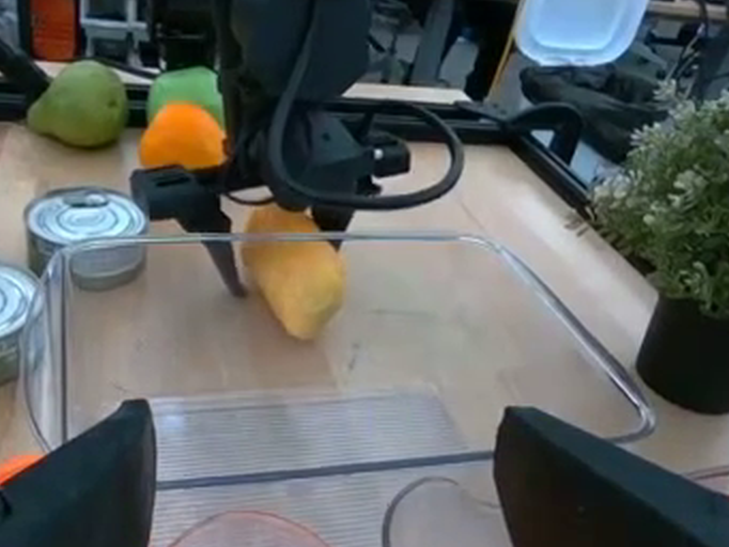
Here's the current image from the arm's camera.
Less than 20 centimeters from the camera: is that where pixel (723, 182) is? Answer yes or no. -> No.
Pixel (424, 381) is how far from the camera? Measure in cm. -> About 44.1 centimeters.
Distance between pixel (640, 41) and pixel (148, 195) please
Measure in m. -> Close to 2.390 meters.
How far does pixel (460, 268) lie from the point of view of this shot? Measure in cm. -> About 57.0 centimeters from the camera.
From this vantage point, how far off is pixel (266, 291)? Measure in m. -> Maybe 0.461 meters.
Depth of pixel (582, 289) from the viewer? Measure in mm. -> I'd estimate 580 millimeters.
